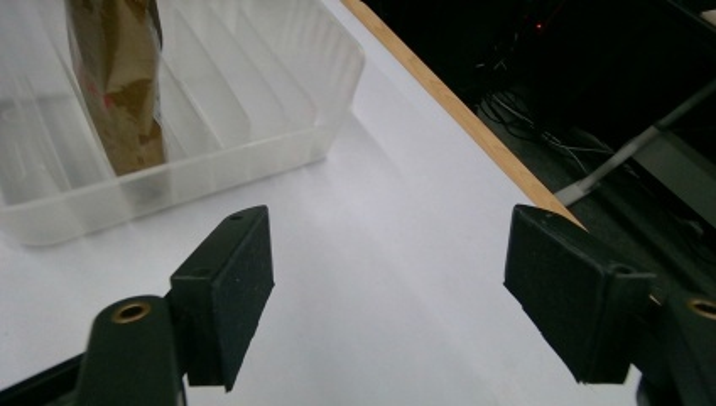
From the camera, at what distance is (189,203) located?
250mm

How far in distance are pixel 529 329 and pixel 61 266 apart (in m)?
0.32

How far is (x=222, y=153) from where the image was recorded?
22.0cm

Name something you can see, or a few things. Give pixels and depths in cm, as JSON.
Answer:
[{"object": "bin", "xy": [254, 144], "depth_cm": 23.2}, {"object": "pouch", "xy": [119, 85], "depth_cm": 16.7}]

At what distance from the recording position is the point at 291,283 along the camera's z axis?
242mm

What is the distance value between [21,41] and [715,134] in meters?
1.76

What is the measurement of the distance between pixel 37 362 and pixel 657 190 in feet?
7.48

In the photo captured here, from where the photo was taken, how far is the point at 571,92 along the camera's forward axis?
1.55m

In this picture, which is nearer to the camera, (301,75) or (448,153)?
(301,75)

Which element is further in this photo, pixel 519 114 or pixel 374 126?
pixel 519 114

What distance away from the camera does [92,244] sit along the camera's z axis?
215 mm

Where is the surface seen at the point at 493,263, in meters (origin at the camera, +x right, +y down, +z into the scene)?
(0.117, 0.050, 0.310)

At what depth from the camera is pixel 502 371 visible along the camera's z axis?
25.6 cm

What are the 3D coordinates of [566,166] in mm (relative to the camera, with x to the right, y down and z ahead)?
(976, -174, 1692)

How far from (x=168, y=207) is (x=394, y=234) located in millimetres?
165

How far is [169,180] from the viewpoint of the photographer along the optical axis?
0.699 ft

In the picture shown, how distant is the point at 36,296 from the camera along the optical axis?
19.4cm

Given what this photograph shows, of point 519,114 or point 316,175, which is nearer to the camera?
point 316,175
